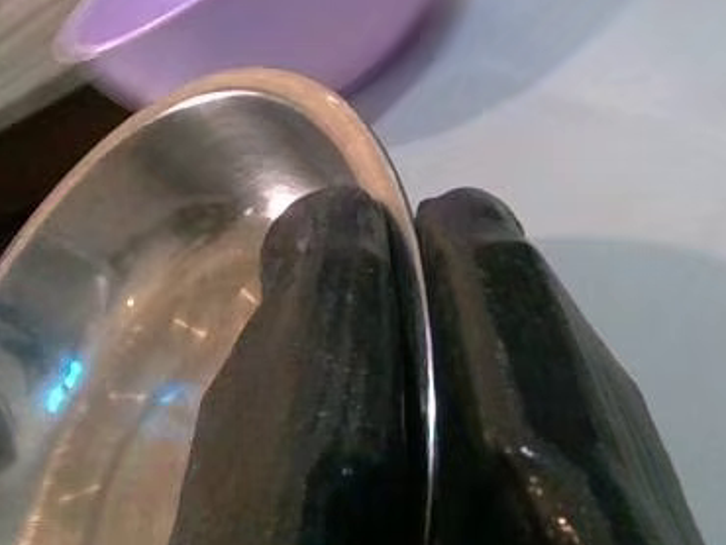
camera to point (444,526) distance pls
Approx. 0.069 m.

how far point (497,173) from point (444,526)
Approx. 0.117 m.

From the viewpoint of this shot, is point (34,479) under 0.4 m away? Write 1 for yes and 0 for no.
1

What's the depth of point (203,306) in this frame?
Approx. 0.180 m.

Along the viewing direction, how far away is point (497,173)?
Approx. 0.175 m.

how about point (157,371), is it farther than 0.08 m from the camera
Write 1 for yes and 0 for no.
1

